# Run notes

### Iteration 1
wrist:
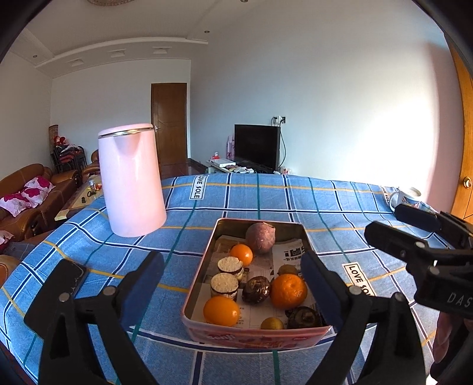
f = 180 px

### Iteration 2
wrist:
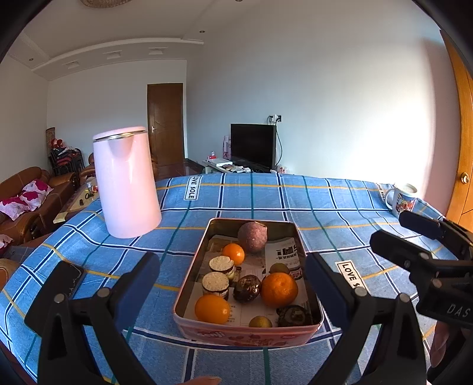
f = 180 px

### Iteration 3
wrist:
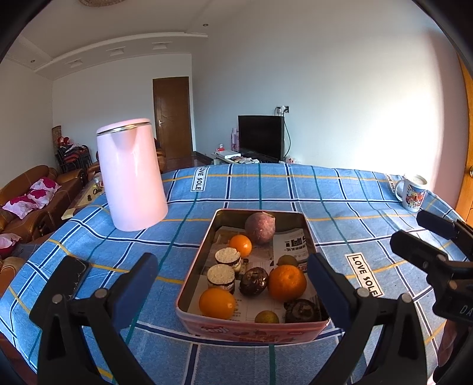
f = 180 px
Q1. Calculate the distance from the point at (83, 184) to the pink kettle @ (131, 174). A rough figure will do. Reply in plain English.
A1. Just about 330cm.

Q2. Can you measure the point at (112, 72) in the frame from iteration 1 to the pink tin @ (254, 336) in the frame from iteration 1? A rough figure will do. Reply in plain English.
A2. I get 475cm.

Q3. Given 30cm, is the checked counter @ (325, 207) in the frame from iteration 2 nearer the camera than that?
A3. No

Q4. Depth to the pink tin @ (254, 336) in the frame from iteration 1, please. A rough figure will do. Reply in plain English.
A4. The camera is 13cm from the pink tin @ (254, 336) in the frame from iteration 1.

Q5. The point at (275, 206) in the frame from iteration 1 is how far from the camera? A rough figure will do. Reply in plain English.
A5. It's 43cm away.

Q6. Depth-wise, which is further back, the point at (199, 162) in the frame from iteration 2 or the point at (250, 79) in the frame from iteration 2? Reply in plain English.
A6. My answer is the point at (199, 162) in the frame from iteration 2.

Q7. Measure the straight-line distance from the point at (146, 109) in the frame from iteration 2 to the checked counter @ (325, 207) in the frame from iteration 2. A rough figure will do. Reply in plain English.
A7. Somewhere around 430cm.

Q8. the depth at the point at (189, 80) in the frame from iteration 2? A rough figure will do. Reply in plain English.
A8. The point at (189, 80) in the frame from iteration 2 sits about 343cm away.

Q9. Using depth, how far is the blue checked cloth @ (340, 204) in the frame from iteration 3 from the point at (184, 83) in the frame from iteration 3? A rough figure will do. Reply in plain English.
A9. It's about 456cm.

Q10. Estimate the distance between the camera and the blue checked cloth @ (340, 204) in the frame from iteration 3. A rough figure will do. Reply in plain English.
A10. The camera is 39cm from the blue checked cloth @ (340, 204) in the frame from iteration 3.

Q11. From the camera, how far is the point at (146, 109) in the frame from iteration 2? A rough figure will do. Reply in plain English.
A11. It's 344cm away.

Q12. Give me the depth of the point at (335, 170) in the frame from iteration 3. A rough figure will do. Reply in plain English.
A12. Depth: 46cm.

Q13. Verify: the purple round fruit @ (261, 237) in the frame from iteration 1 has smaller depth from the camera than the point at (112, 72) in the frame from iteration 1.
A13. Yes

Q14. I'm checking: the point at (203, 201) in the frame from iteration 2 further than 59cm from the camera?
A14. No

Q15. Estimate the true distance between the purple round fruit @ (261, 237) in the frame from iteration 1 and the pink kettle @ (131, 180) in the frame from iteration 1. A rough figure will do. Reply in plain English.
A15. About 25cm, straight-line.

